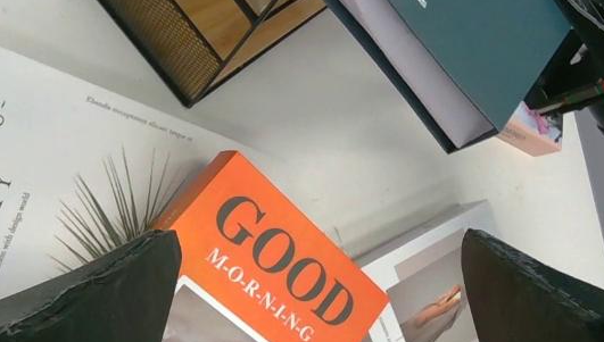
The depth gap between pixel (90, 327) and the farther pixel (406, 245) is 15.5 inches.
The z-distance from the camera to pixel (245, 256) is 13.4 inches.
The depth of pixel (322, 85) is 20.9 inches.
Seen from the camera, pixel (188, 328) lies at a depth of 12.8 inches.
The real-world distance between pixel (322, 85) and pixel (574, 193) is approximately 17.8 inches.
The depth of pixel (149, 270) is 5.0 inches.
Relative to the camera, pixel (574, 193) sits at a depth of 28.5 inches.
